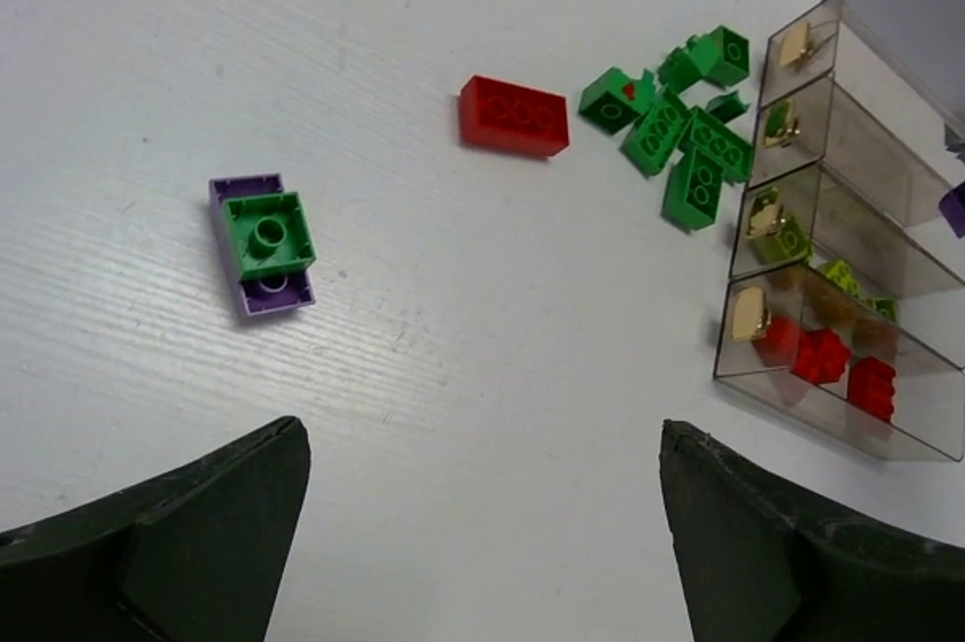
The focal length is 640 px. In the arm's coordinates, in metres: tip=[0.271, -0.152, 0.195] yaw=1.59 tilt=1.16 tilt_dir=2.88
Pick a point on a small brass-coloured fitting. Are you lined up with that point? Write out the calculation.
Small brass-coloured fitting: pixel (744, 316)
Spot straight below the gripper: (287, 458)
Gap right in the picture ≈ 0.283 m
Gap up in the picture ≈ 0.102 m
Picture right, in the arm's axes = (cos(yaw), sin(yaw)) = (cos(1.59), sin(1.59)) = (-0.019, 1.000)
Picture up, in the arm's axes = (-sin(yaw), cos(yaw)) = (-1.000, -0.019)
Move = gap right × picture right + gap up × picture up = 0.283 × (-0.019, 1.000) + 0.102 × (-1.000, -0.019) = (-0.107, 0.281) m
Goal = tip + move = (0.271, -0.152) + (-0.107, 0.281) = (0.164, 0.129) m
Length of the move = √((-0.107)² + 0.281²) = 0.301 m
Lined up (within 0.02 m)? 0.301 ≥ 0.02, so no
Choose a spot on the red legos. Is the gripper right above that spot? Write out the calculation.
Red legos: pixel (823, 358)
Spot straight below the gripper: (287, 458)
Gap right in the picture ≈ 0.392 m
Gap up in the picture ≈ 0.086 m
Picture right, in the arm's axes = (cos(yaw), sin(yaw)) = (cos(1.59), sin(1.59)) = (-0.019, 1.000)
Picture up, in the arm's axes = (-sin(yaw), cos(yaw)) = (-1.000, -0.019)
Move = gap right × picture right + gap up × picture up = 0.392 × (-0.019, 1.000) + 0.086 × (-1.000, -0.019) = (-0.093, 0.390) m
Goal = tip + move = (0.271, -0.152) + (-0.093, 0.390) = (0.178, 0.238) m
Length of the move = √((-0.093)² + 0.390²) = 0.401 m
Lined up (within 0.02 m)? 0.401 ≥ 0.02, so no
